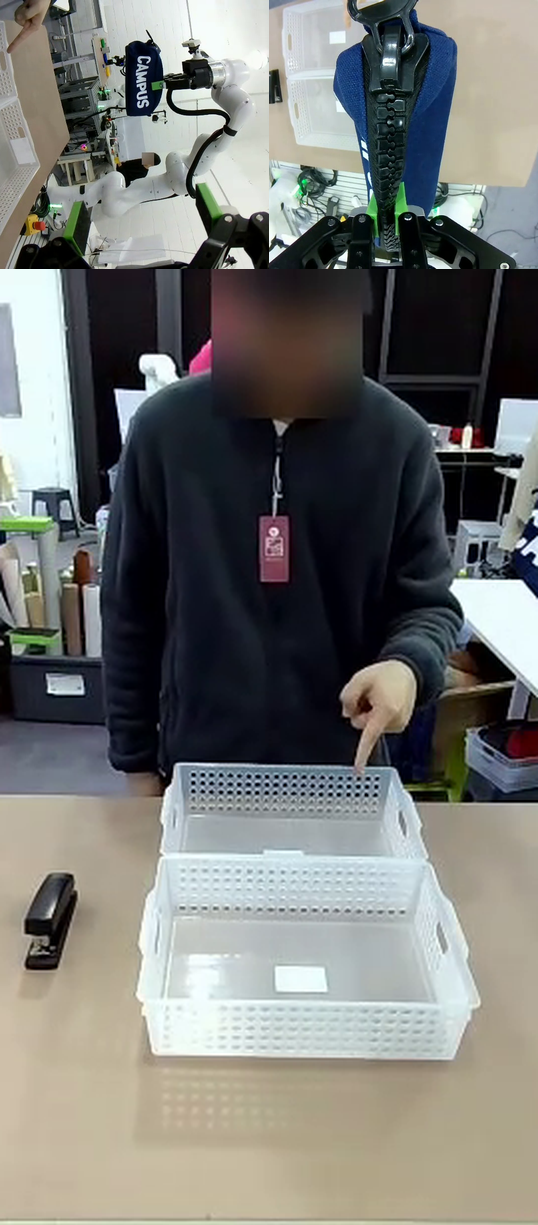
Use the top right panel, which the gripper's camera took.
(1) I want to know how far the spot at (473, 189) is from the camera. In inches, please. Leave out the unit.
Solution: 31.3
(2) Depth check: is the spot at (471, 193) in front of the spot at (322, 199) from the camera's point of view?
Solution: yes
(3) Would you say the spot at (348, 203) sits under 20 in away from the camera?
Solution: no
(4) Kindly provide the distance between the spot at (295, 161) and the spot at (348, 203). In inches, please. Leave out the unit.
Solution: 14.0
